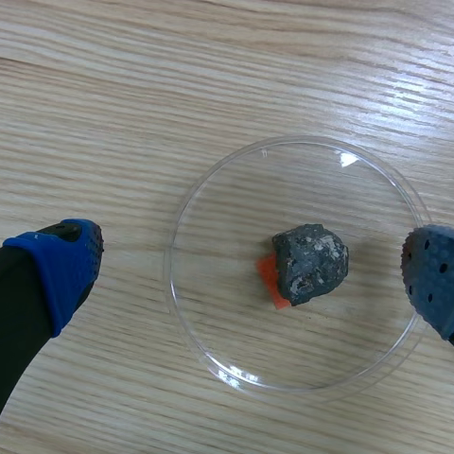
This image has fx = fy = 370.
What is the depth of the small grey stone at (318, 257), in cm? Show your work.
Real size ≈ 2.5 cm
Opposite edges: (278, 273), (347, 247)
Size in pixels = √((347 - 278)² + (273 - 247)²) = 74 px
Distance = focal length × real size / size in pixels = 370 × 2.5 / 74 = 12.5 cm
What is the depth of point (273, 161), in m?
0.135
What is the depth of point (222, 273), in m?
0.139
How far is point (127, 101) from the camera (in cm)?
13.7
